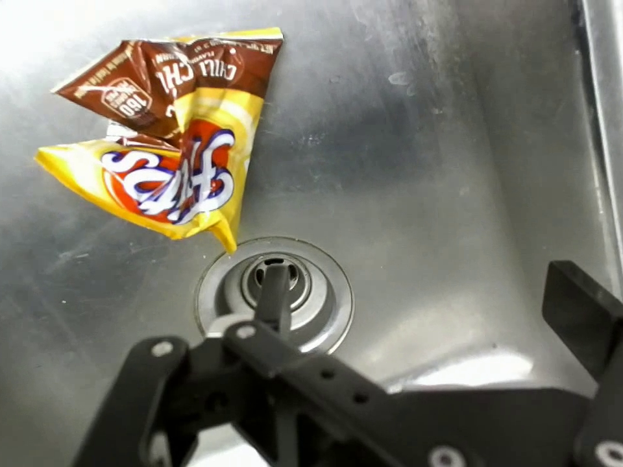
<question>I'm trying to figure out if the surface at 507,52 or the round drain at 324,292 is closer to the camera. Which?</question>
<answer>The surface at 507,52.</answer>
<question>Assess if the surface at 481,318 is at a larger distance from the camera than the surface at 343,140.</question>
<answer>Yes.</answer>
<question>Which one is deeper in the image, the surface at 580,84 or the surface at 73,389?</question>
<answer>The surface at 73,389.</answer>
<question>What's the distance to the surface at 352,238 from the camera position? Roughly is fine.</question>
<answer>Approximately 0.33 meters.</answer>
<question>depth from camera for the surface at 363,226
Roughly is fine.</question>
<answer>Approximately 0.32 meters.</answer>
